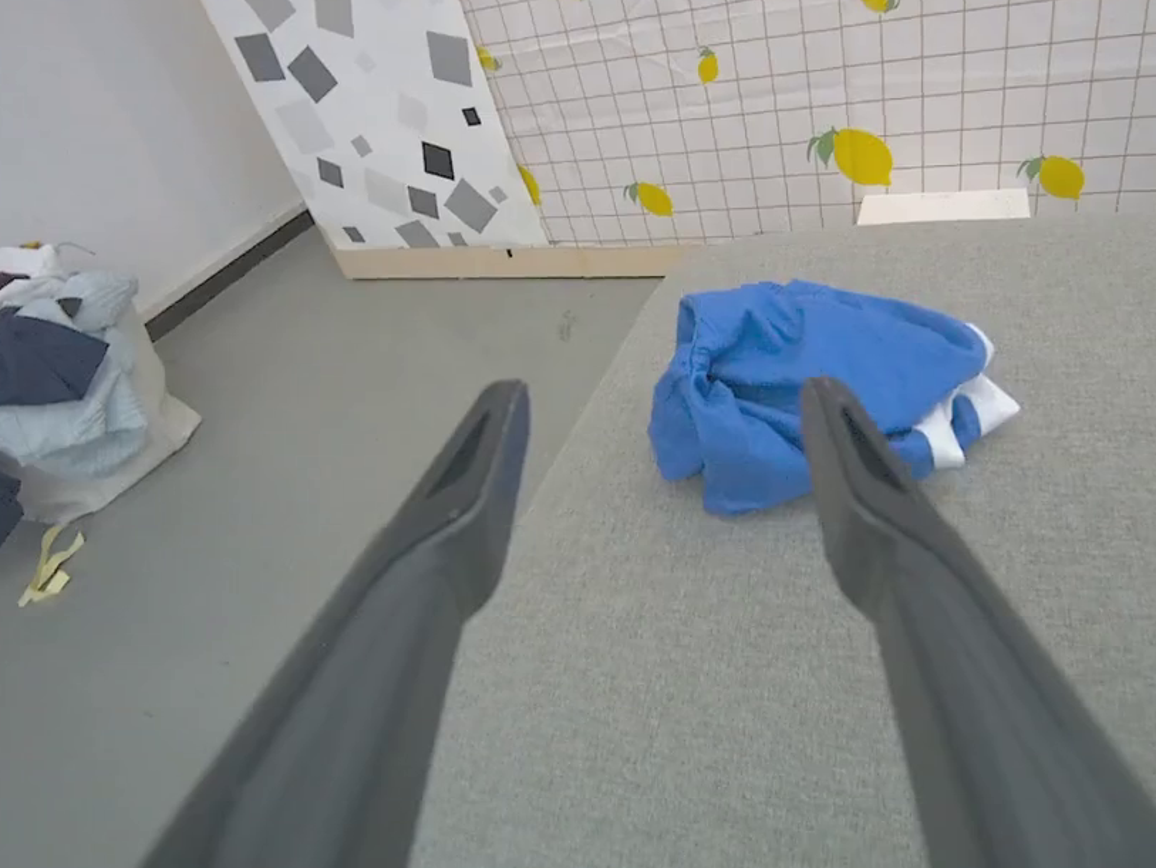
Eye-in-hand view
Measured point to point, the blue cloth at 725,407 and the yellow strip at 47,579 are 120 centimeters apart.
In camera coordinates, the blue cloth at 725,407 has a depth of 30 centimeters.
